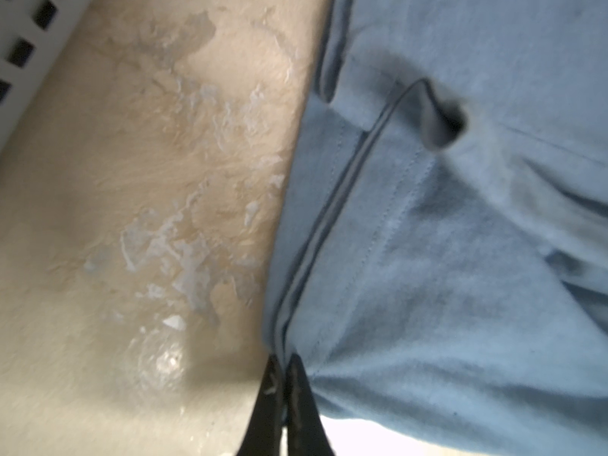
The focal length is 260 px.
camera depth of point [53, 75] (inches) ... 3
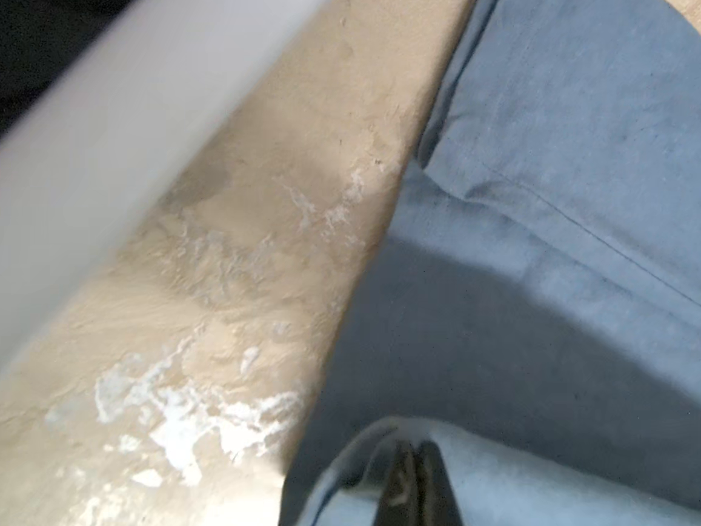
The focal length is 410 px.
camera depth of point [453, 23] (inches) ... 6
